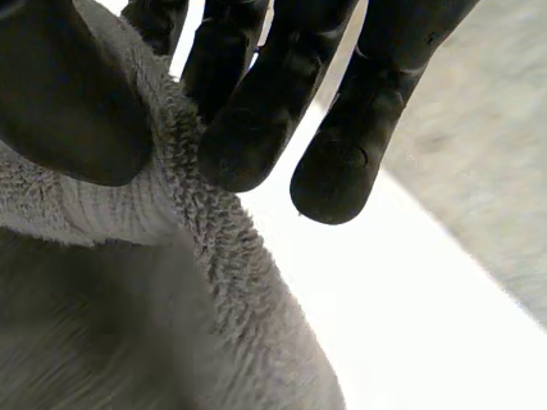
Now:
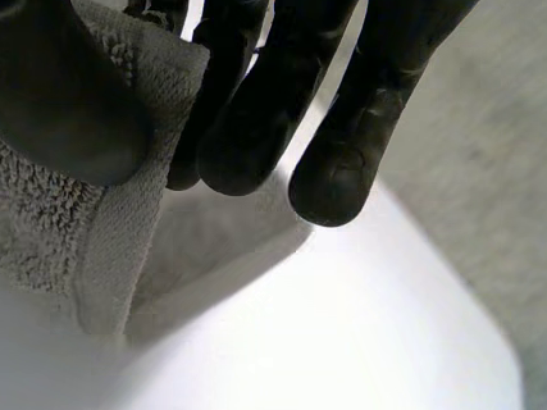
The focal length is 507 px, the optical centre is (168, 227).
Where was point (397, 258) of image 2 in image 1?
[518, 358]
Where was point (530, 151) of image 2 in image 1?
out of view
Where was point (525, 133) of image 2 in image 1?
out of view
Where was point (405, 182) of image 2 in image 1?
[515, 273]
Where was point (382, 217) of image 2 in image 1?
[494, 312]
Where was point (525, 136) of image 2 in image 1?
out of view
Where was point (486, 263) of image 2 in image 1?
out of view
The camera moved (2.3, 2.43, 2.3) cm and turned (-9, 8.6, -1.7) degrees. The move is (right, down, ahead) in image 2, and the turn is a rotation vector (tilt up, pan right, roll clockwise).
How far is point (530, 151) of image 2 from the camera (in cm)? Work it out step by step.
In image 1: out of view, so can't triangulate
Estimated depth ≈ 56.9 cm
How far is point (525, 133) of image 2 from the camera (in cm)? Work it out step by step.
In image 1: out of view, so can't triangulate
Estimated depth ≈ 56.7 cm
